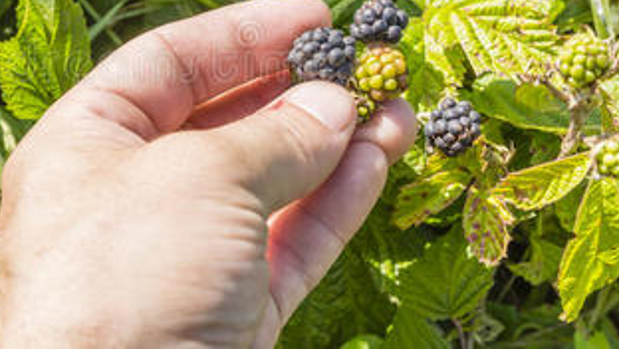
Compute the depth of the ripe black blackberry @ (322, 56) in camera coordinates. Give it in centimeters. Leave out the unit.

34.9

Compute the depth of the yellow-green leaf @ (542, 183) in camera coordinates. Give it in centimeters. Leave out the unit.

34.4

To pick up the ripe black blackberry @ (322, 56), how wide is it across in centimeters? Leave out the unit.

1.8

Estimate the actual length of the yellow-green leaf @ (542, 183). Give it in centimeters. Leave out the unit.

2.7

For the log: distance between the ripe black blackberry @ (322, 56) and the yellow-green leaf @ (542, 183) in centimeters? Leave out the unit.

6.8

